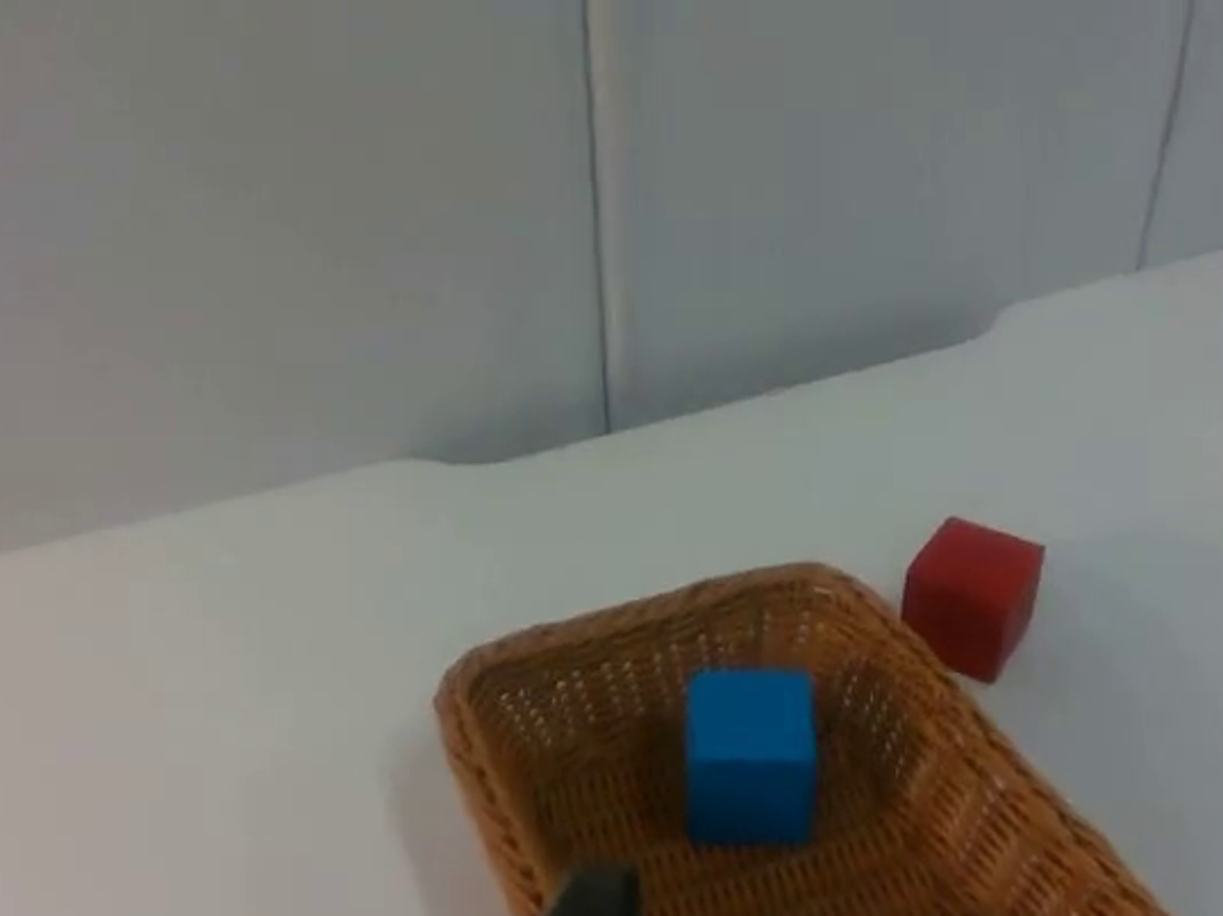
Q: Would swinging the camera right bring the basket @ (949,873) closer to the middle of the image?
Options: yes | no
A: yes
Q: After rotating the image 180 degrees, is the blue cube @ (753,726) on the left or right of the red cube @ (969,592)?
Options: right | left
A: right
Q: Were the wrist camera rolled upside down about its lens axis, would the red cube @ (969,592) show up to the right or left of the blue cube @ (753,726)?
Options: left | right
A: left
